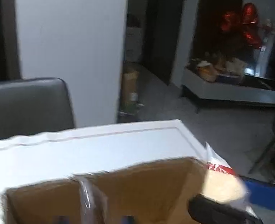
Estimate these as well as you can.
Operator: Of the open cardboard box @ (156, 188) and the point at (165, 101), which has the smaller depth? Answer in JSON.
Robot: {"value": "open cardboard box @ (156, 188)"}
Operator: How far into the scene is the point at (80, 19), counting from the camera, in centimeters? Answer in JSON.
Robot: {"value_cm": 111.5}
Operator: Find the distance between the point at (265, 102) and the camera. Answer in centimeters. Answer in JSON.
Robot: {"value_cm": 279.3}
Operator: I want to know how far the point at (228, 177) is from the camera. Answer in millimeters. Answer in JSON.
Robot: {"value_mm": 138}
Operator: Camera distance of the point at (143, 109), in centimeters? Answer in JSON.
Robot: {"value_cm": 226.4}
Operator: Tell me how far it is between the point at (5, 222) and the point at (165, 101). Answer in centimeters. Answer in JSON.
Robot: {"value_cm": 241.5}
